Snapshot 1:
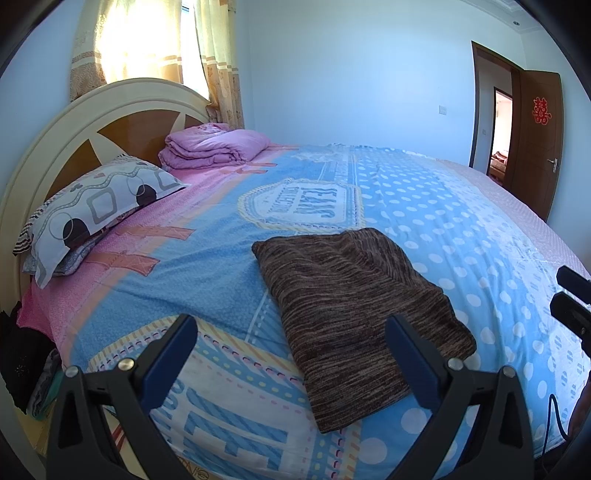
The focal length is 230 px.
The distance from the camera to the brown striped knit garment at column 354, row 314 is 8.6 inches.
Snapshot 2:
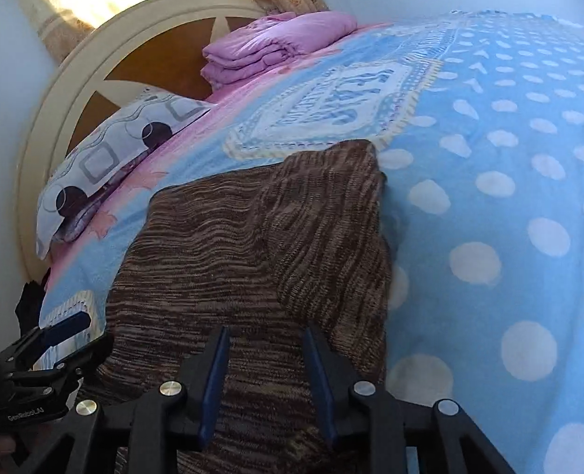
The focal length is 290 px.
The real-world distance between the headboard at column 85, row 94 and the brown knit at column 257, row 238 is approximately 38.5 inches.
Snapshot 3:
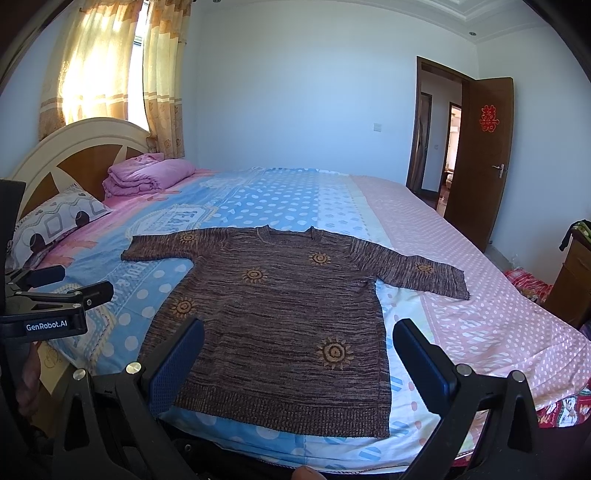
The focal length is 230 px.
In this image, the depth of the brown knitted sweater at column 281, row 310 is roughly 14.3 inches.
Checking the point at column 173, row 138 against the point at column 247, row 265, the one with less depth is the point at column 247, row 265.
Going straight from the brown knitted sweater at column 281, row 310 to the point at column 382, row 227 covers 19.1 inches.
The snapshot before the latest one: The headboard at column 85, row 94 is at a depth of 27.0 inches.
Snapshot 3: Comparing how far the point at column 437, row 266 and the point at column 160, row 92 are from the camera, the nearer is the point at column 437, row 266.
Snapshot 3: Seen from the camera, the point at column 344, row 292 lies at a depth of 16.0 inches.
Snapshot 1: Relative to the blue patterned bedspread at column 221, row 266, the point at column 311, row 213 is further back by 5.5 inches.
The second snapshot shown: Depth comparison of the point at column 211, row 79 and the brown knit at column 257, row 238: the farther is the point at column 211, row 79.
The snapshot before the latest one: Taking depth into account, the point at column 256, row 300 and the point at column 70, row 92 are 40.0 inches apart.
